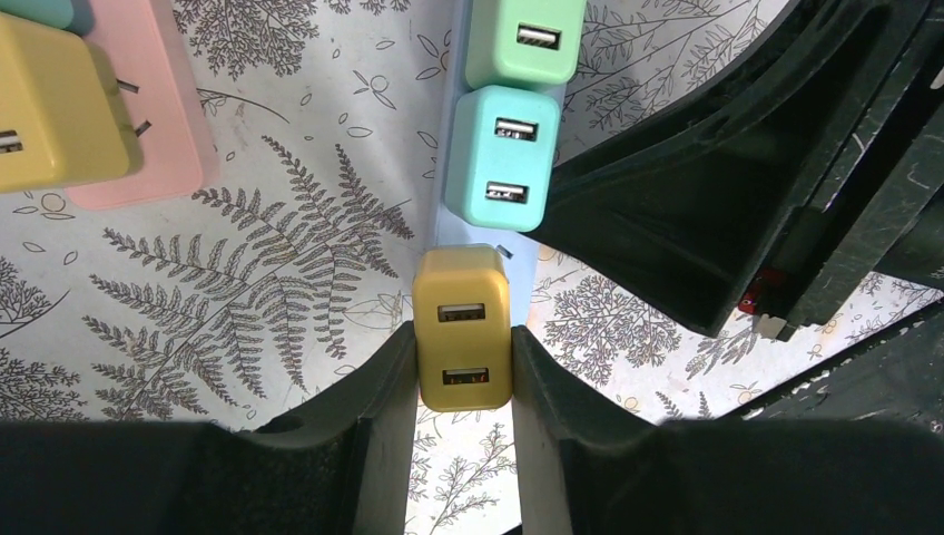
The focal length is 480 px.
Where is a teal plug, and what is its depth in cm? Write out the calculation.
Position in the image: (505, 123)
Edges: (489, 228), (512, 88)
Span in pixels = √((512 - 489)² + (228 - 88)²) = 142 px
True span ≈ 4.0 cm
Distance = focal length · true span / span in pixels = 480 · 4.0 / 142 = 13.5 cm
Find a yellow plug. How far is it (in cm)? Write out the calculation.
Position in the image: (460, 283)
Edges: (415, 330), (509, 326)
Span in pixels = √((509 - 415)² + (330 - 326)²) = 94 px
True span ≈ 2.5 cm
Distance = focal length · true span / span in pixels = 480 · 2.5 / 94 = 12.8 cm
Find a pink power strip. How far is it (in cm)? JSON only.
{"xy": [136, 33], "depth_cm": 14.9}
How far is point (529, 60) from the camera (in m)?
0.13
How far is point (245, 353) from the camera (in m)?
0.21
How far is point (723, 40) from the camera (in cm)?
21.9
